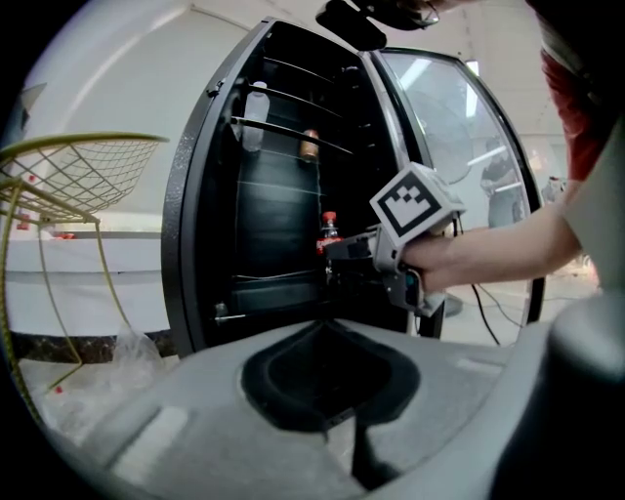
(1) Depth reading at the spot at x=191, y=229?
Solution: Around 10.3 centimetres.
(2) Determine the distance from the spot at x=426, y=288 to the tall black open fridge located at x=190, y=226.
Solution: Around 24.7 centimetres.
(3) Work out how far the tall black open fridge located at x=190, y=226 is from the camera's viewpoint.
Solution: Around 10.3 centimetres.
(4) Straight-line distance, the spot at x=238, y=279 to the spot at x=415, y=197?
Solution: Around 43.8 centimetres.
